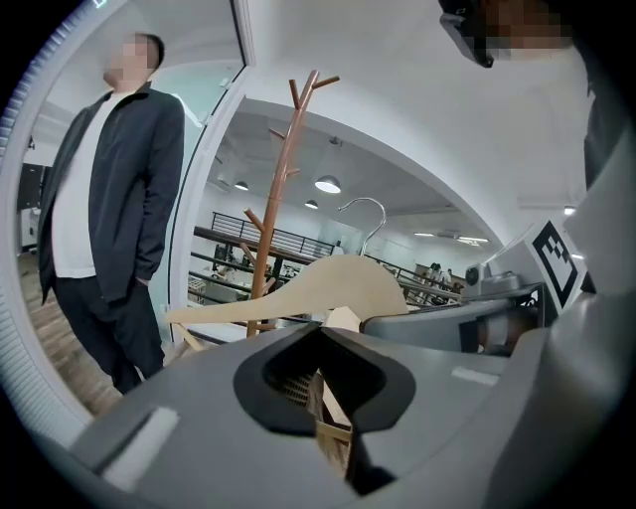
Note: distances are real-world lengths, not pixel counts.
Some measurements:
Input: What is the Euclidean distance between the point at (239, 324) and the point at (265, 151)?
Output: 536.2 cm
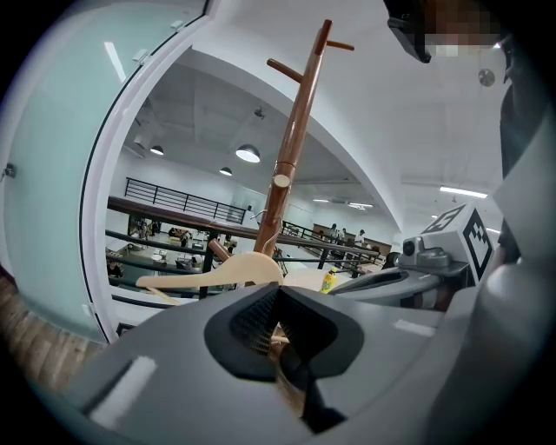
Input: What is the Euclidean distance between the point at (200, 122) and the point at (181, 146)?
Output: 204.2 cm
